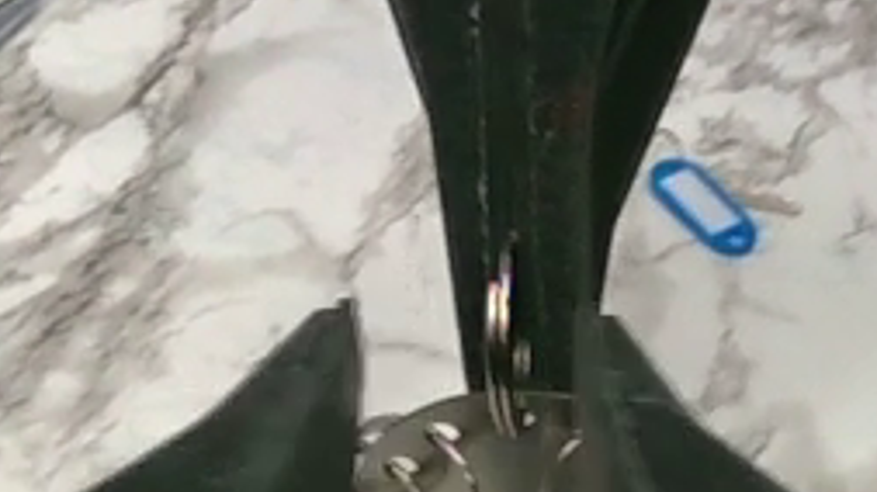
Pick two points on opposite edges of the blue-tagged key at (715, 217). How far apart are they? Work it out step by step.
Physical size ≈ 4.7 cm
Endpoints: (661, 164), (750, 252)
Size in pixels = √((750 − 661)² + (252 − 164)²) = 125 px
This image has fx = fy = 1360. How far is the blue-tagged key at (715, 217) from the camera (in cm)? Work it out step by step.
Distance from the camera = focal length × physical size ÷ size in pixels = 1360 × 4.7 ÷ 125 = 51.1 cm
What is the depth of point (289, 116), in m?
0.492
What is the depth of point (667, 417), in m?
0.113
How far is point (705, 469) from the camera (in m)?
0.100
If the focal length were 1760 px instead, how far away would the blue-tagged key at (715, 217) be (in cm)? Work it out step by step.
Distance from the camera = focal length × physical size ÷ size in pixels = 1760 × 4.7 ÷ 125 = 66.2 cm
